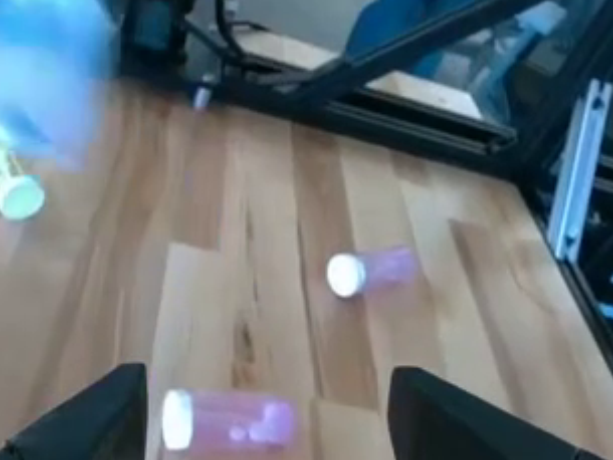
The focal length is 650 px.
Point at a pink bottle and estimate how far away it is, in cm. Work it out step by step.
Position in the image: (214, 420)
Endpoints: (161, 419), (294, 424)
Span in pixels = √((294 - 161)² + (424 - 419)²) = 133 px
Real span ≈ 6.5 cm
Distance = focal length × real span / span in pixels = 650 × 6.5 / 133 = 31.8 cm
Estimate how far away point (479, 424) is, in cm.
8.2
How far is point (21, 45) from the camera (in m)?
0.178
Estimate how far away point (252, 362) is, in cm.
35.9
